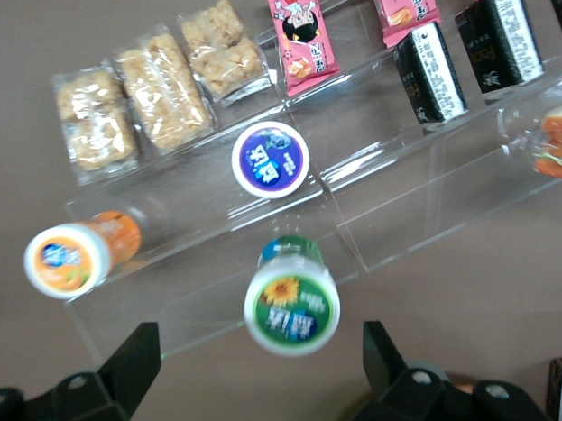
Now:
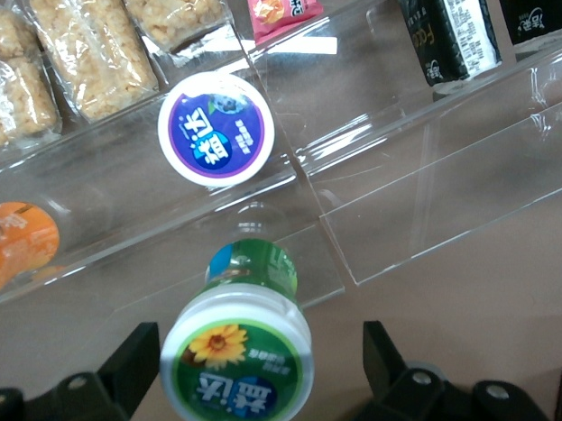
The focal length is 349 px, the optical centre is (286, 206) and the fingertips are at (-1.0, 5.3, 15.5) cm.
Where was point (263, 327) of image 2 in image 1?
[309, 279]
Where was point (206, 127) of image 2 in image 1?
[264, 157]
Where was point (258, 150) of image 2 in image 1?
[298, 172]
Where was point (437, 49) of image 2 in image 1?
[422, 100]
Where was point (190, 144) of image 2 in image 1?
[253, 169]
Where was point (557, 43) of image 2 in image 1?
[511, 94]
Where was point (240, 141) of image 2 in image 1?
[286, 167]
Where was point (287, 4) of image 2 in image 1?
[312, 64]
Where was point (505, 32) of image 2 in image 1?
[476, 83]
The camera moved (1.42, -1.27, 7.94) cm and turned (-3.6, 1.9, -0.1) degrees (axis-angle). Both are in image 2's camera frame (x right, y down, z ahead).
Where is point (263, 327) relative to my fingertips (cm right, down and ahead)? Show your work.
Match in image 1: (309, 279)
Lens distortion: small
With the camera's turn undone = (309, 279) rotated by (3.6, -1.9, 0.1) degrees = (297, 256)
Parallax in y = 256 - 327 = -71 px
Pixels from centre = 256 - 206 = 50 px
Depth = (focal length × move down - pixels from centre × move ahead) / parallax = (349 × (-1.27) - 50 × 7.94) / (-71) = (-443.23 - 397) / (-71) = -840.23 / (-71) = 11.8 cm
Right of the camera = (x - centre x) × depth / focal length = (263 - 286) × 11.8 / 349 = -0.8 cm
Down from the camera = (y - centre y) × depth / focal length = (327 - 206) × 11.8 / 349 = 4.1 cm
From the fingertips = (right, down, depth) - fingertips = (-0.8, 4.1, 11.8) - (-1.0, 5.3, 15.5) = (0.2, -1.2, -3.7) cm
Between the fingers? maybe
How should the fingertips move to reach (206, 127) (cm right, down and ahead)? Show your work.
Match in image 1: (264, 157)
Lens distortion: small
With the camera's turn undone = (264, 157) rotated by (3.6, -1.9, 0.1) degrees = (252, 134)
Parallax in x = 252 - 206 = 46 px
Pixels from centre = 252 - 286 = -34 px
Depth = (focal length × move right - pixels from centre × move ahead) / parallax = (349 × 1.42 - (-34) × 7.94) / 46 = (495.58 - (-269.96)) / 46 = 765.54 / 46 = 16.6 cm
Right of the camera = (x - centre x) × depth / focal length = (206 - 286) × 16.6 / 349 = -3.8 cm
Down from the camera = (y - centre y) × depth / focal length = (127 - 206) × 16.6 / 349 = -3.8 cm
From the fingertips = (right, down, depth) - fingertips = (-3.8, -3.8, 16.6) - (-1.0, 5.3, 15.5) = (-2.8, -9.1, 1.1) cm
Between the fingers? no
